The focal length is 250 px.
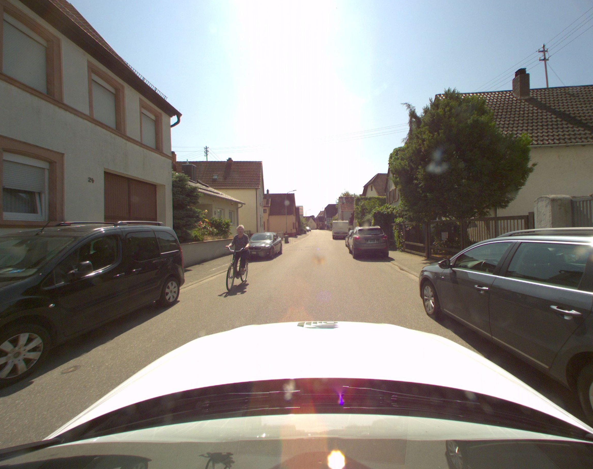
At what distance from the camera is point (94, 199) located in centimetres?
710

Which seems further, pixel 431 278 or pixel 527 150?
pixel 527 150

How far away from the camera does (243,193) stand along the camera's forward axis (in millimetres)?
30224

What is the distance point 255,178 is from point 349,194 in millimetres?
46116

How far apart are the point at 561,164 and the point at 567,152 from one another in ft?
1.74

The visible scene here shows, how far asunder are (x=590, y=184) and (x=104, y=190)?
1753 cm

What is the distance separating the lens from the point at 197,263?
40.8 feet

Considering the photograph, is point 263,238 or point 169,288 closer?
point 169,288

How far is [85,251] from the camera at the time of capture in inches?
216

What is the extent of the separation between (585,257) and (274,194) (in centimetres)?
5218

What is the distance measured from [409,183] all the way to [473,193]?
287 cm

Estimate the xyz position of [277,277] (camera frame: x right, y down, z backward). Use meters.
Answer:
(-0.59, 1.39, -8.16)

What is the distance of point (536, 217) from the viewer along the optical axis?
5.27 metres

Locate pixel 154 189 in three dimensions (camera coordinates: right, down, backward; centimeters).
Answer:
(-552, -176, -1008)

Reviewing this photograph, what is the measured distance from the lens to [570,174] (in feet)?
30.7

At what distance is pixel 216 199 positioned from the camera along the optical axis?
67.4 ft

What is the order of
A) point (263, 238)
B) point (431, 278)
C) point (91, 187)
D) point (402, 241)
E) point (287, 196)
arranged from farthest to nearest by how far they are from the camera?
point (287, 196) > point (263, 238) > point (402, 241) > point (91, 187) > point (431, 278)

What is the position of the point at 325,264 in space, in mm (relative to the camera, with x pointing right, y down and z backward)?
(1304, 1289, -10774)

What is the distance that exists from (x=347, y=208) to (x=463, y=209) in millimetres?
57276

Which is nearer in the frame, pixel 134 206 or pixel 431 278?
pixel 431 278

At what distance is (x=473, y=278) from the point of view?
2.96 meters

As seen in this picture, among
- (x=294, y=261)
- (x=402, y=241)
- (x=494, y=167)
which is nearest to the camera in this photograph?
(x=494, y=167)

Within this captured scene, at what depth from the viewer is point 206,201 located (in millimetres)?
18891
